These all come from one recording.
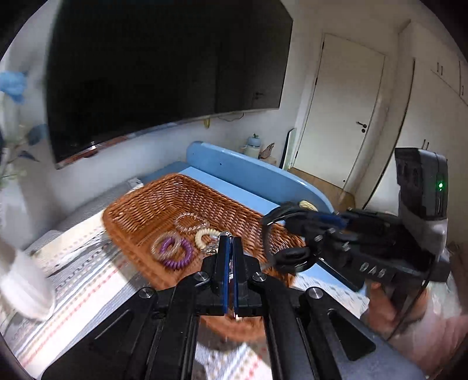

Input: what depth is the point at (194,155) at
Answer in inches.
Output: ~19.5in
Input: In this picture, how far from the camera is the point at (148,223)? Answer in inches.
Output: ~11.9in
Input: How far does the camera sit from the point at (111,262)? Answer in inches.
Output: ~9.0in
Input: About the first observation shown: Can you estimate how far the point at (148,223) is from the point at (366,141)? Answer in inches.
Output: ~95.7in
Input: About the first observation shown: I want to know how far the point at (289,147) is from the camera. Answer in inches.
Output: ~79.5in
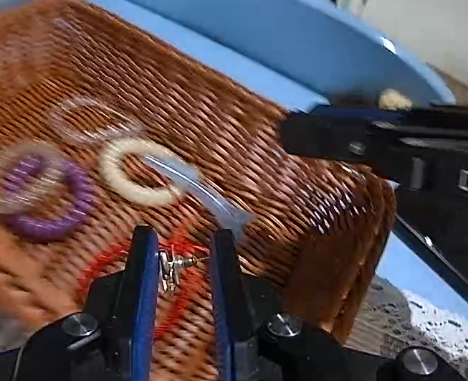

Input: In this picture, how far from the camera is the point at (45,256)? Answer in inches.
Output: ~8.4in
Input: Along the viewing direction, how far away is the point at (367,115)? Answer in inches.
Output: ~7.1in
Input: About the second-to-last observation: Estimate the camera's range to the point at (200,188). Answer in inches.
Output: ~13.1in
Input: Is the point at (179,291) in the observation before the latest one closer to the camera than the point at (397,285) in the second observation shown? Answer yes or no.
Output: yes
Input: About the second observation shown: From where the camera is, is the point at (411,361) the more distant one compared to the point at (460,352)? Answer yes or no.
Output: no
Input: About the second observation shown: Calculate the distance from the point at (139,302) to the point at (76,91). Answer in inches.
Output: ~9.8in
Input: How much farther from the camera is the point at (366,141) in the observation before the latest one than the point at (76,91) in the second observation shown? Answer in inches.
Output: 56.1in
